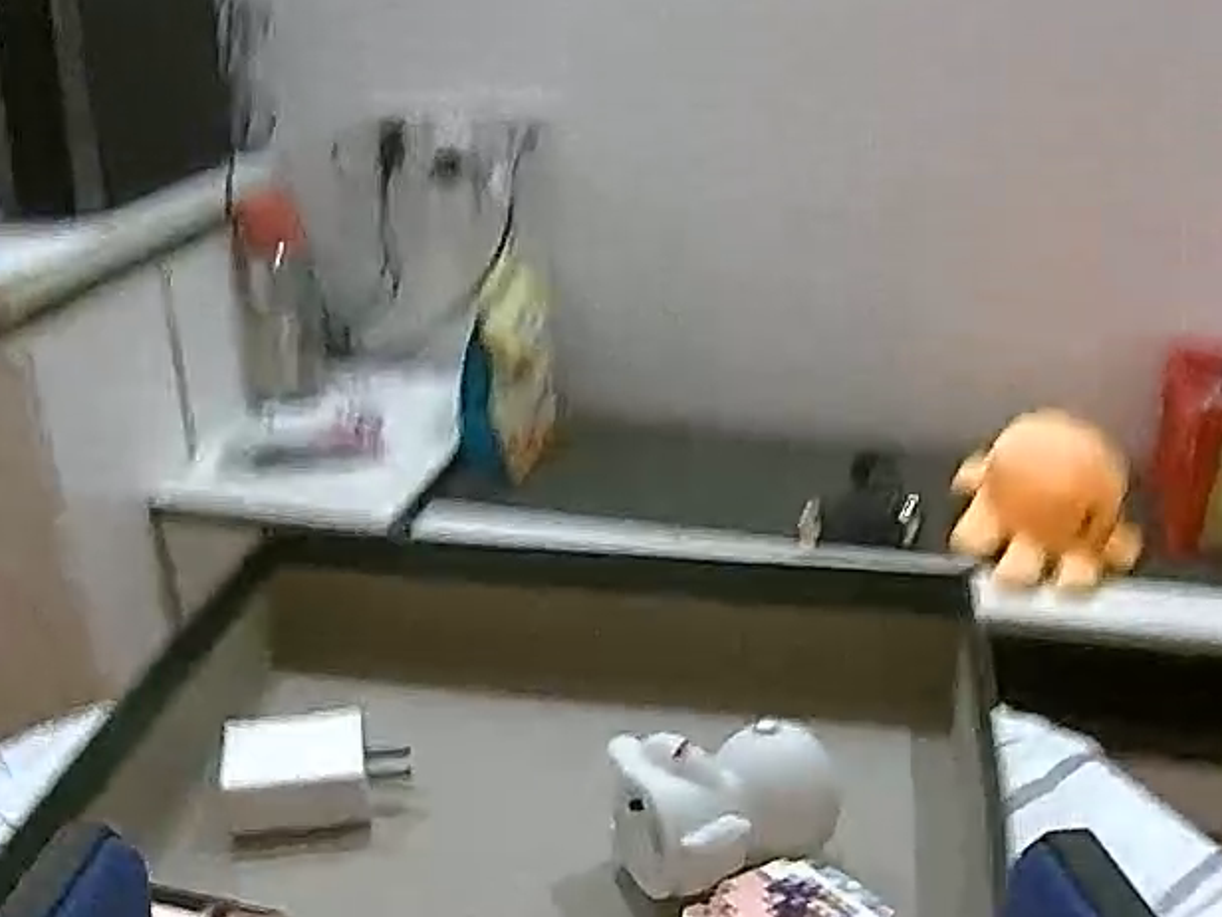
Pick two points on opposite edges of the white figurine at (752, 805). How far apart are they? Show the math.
Actual size ≈ 6.8 cm
Edge pixels: (613, 823), (838, 795)
Apparent size = √((838 - 613)² + (823 - 795)²) = 227 px
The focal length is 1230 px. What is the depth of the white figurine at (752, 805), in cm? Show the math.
Distance = focal length × actual size / apparent size = 1230 × 6.8 / 227 = 36.8 cm
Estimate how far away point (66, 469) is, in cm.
117.3
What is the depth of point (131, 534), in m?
1.287
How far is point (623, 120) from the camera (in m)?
1.364
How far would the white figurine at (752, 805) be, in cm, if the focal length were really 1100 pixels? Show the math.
Distance = focal length × actual size / apparent size = 1100 × 6.8 / 227 = 33.0 cm
